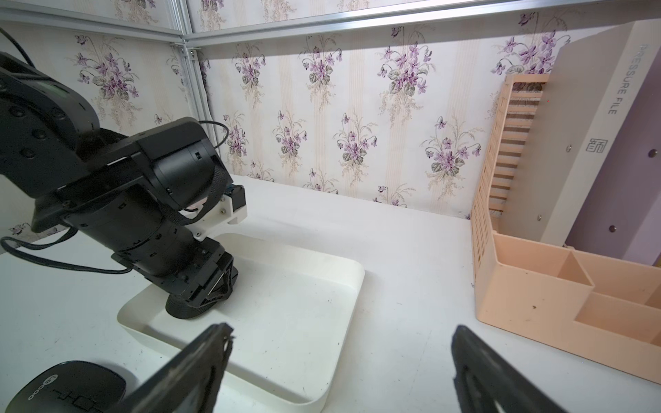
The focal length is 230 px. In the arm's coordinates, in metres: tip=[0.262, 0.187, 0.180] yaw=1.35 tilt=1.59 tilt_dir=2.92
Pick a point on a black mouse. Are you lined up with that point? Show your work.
Black mouse: at (76, 386)
Going straight down, the gripper lands: below the image
Gap right in the image ≈ -0.260 m
Gap up in the image ≈ 0.069 m
Image right, in the arm's axes = (cos(yaw), sin(yaw)) = (cos(1.35), sin(1.35)) = (0.219, 0.976)
Image up, in the arm's axes = (-sin(yaw), cos(yaw)) = (-0.976, 0.219)
Move = gap right · image right + gap up · image up = -0.260 · (0.219, 0.976) + 0.069 · (-0.976, 0.219) = (-0.124, -0.239) m
Target = tip + move = (0.262, 0.187) + (-0.124, -0.239) = (0.138, -0.052) m
Distance to move = √((-0.124)² + (-0.239)²) = 0.269 m
Lined up (within 0.02 m)? 0.269 ≥ 0.02, so no
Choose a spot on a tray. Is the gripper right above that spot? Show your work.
Tray: at (287, 310)
Going straight down, the gripper lands: below the image
Gap right in the image ≈ -0.069 m
Gap up in the image ≈ 0.167 m
Image right, in the arm's axes = (cos(yaw), sin(yaw)) = (cos(1.35), sin(1.35)) = (0.219, 0.976)
Image up, in the arm's axes = (-sin(yaw), cos(yaw)) = (-0.976, 0.219)
Move = gap right · image right + gap up · image up = -0.069 · (0.219, 0.976) + 0.167 · (-0.976, 0.219) = (-0.178, -0.031) m
Target = tip + move = (0.262, 0.187) + (-0.178, -0.031) = (0.084, 0.156) m
Distance to move = √((-0.178)² + (-0.031)²) = 0.181 m
Lined up (within 0.02 m)? 0.181 ≥ 0.02, so no
